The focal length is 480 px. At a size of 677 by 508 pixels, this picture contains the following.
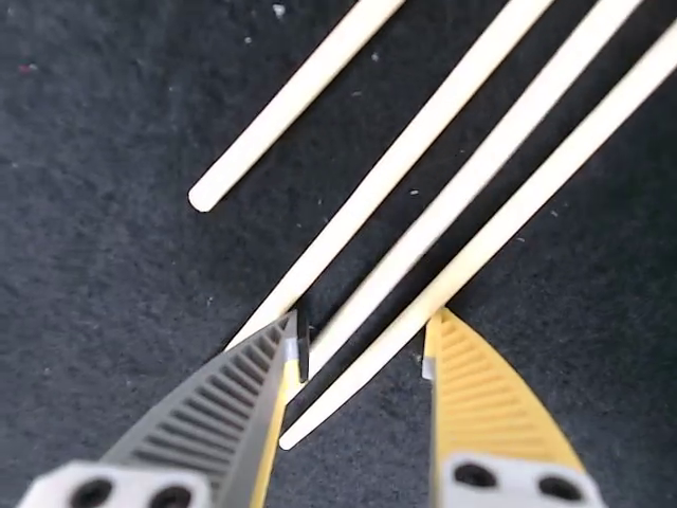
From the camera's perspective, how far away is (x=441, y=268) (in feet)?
0.364

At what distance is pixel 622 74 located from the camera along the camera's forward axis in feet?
0.309

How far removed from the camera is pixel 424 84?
0.310 feet

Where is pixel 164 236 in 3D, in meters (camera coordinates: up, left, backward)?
(0.003, 0.037, -0.109)

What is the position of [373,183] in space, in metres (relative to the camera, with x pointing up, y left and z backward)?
(0.014, -0.010, -0.102)

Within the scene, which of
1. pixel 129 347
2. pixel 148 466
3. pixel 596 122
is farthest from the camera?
pixel 129 347

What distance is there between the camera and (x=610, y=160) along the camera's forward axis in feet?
0.327

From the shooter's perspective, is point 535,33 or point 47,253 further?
point 47,253

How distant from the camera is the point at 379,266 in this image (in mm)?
111

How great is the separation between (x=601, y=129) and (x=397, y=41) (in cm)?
4.5

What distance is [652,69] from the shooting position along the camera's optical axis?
92 mm

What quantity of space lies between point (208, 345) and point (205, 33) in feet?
0.235

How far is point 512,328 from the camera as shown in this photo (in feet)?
0.383

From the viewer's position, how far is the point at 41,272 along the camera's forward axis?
4.48 inches

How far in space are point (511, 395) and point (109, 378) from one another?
98 millimetres

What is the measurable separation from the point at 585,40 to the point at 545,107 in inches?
0.53

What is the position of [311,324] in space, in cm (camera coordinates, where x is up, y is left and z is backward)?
(-1.9, 0.4, -11.8)

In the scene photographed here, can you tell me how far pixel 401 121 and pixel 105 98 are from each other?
6.0 cm

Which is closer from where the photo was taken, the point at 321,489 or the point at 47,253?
the point at 47,253

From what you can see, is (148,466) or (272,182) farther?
(272,182)

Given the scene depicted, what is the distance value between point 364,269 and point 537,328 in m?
0.045

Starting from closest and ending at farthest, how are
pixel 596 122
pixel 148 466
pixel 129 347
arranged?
1. pixel 148 466
2. pixel 596 122
3. pixel 129 347

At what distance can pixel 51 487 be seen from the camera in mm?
68
